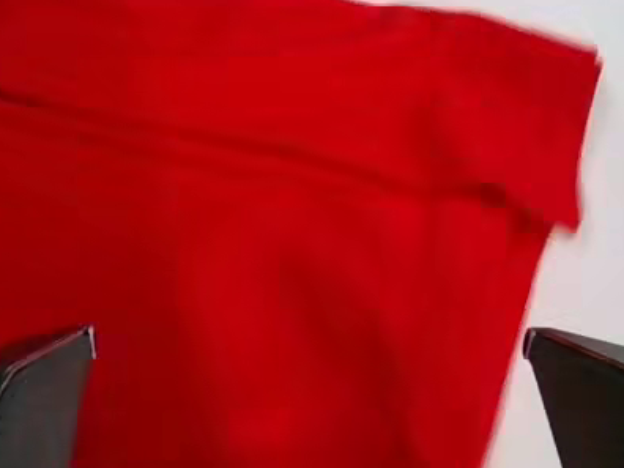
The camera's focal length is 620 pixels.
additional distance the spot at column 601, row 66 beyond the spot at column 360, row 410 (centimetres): 6.7
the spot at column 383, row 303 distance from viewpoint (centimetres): 15.0
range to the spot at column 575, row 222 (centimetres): 17.4
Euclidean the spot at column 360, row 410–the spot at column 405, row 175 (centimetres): 6.8
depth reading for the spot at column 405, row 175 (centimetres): 17.3
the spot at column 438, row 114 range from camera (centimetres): 18.1
